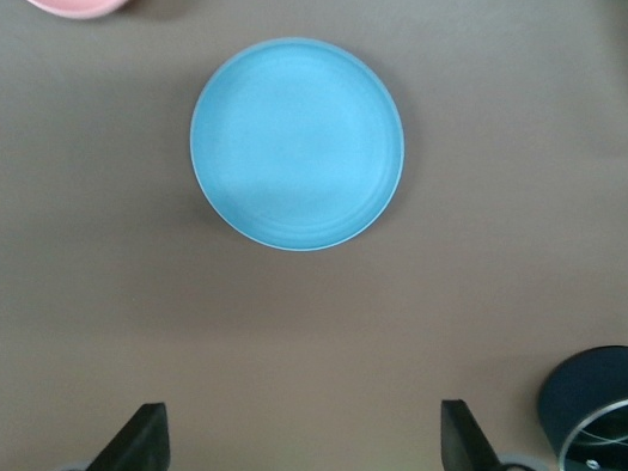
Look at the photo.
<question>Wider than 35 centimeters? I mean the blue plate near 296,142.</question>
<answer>no</answer>
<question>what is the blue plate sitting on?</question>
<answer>it's sitting on a greyish-brown surface.</answer>
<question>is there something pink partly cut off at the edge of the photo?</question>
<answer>yes, a bit of something pink shows at the top left.</answer>
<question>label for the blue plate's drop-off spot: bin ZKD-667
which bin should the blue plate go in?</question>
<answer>it should go in bin ZKD-667.</answer>
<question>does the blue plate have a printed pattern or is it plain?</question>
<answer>it's plain, with no printed pattern.</answer>
